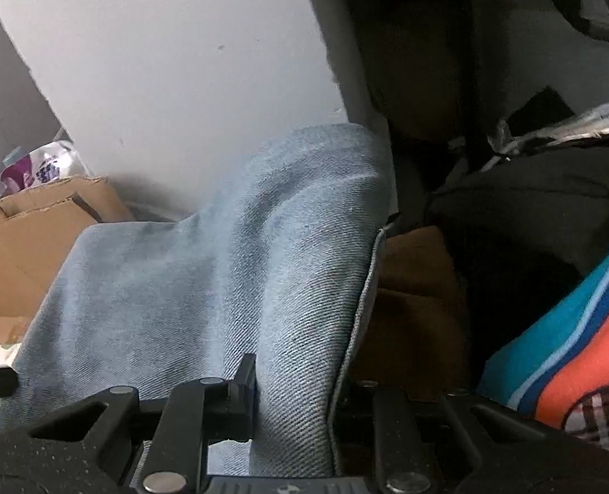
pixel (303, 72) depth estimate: 0.277 m.
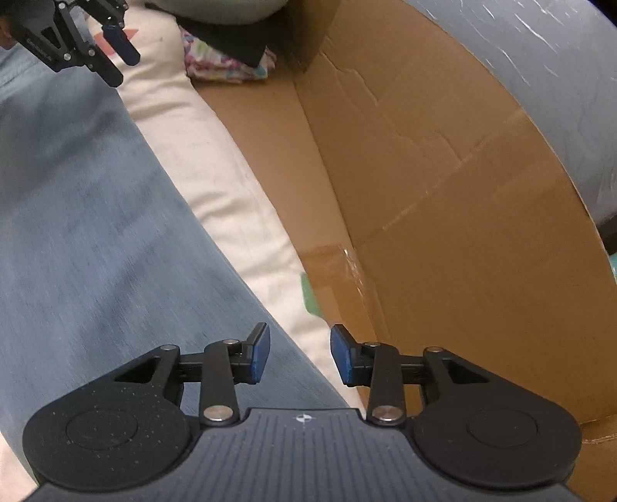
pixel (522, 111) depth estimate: 0.126 m.
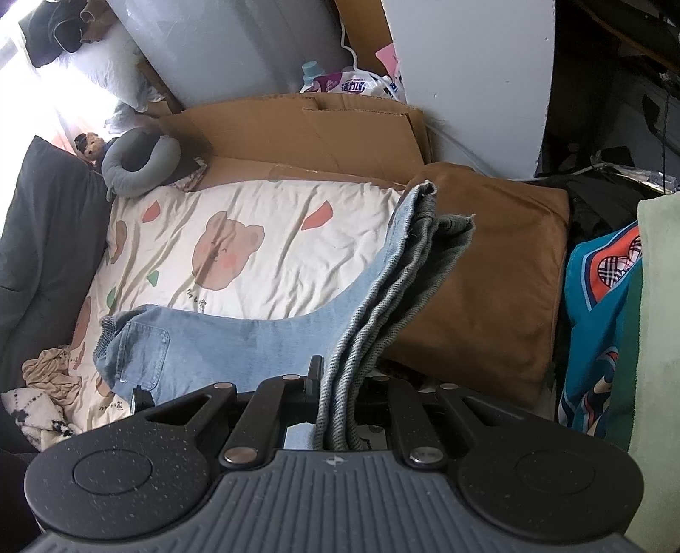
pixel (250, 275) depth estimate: 0.650 m.
